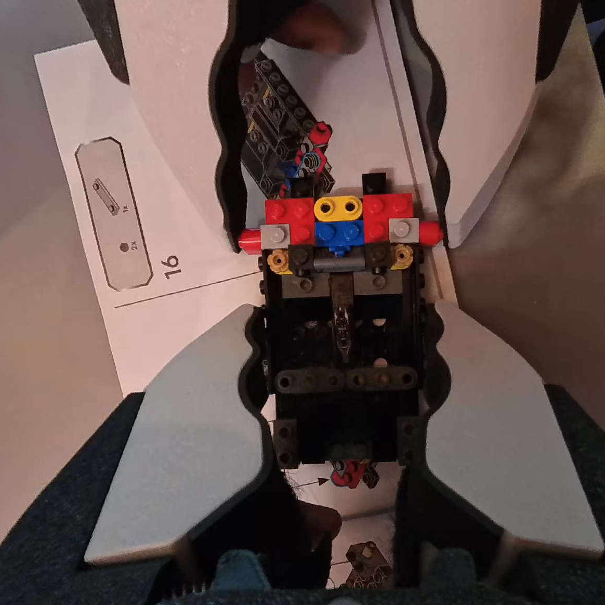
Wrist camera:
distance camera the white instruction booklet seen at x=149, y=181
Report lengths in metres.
Roughly 0.166 m.
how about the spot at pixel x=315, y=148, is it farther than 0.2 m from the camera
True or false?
False.
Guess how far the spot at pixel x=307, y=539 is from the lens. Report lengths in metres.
Roughly 0.108 m.
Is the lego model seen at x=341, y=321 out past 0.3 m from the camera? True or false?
False.
